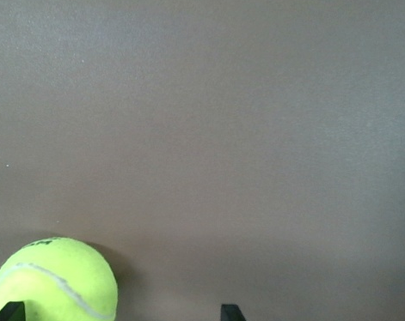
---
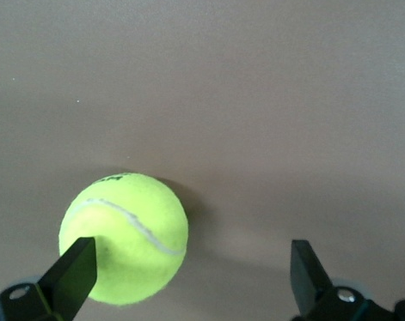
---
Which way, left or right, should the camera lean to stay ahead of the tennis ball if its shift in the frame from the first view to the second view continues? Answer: Right.
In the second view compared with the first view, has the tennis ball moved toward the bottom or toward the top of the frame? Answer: Toward the top.
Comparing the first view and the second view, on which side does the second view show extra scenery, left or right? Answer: Left.
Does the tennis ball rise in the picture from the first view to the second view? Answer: Yes.
